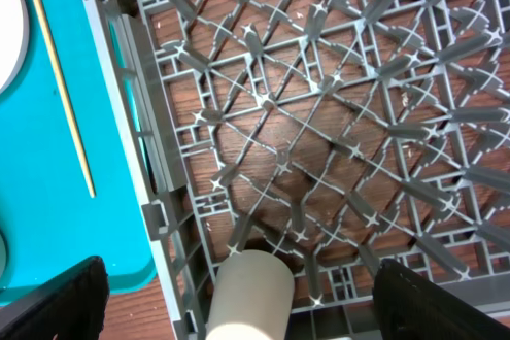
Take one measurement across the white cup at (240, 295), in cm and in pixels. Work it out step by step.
Actual span ≈ 6.8 cm
Edge pixels: (213, 292), (291, 303)
Span in pixels = √((291 - 213)² + (303 - 292)²) = 79 px
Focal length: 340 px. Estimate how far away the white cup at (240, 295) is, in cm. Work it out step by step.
Distance = focal length · actual span / span in pixels = 340 · 6.8 / 79 = 29.3 cm
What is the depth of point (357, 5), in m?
0.308
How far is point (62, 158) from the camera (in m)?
0.369
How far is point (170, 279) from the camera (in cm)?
25.7
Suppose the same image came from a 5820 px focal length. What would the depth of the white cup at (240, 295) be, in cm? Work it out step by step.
Distance = focal length · actual span / span in pixels = 5820 · 6.8 / 79 = 501.0 cm
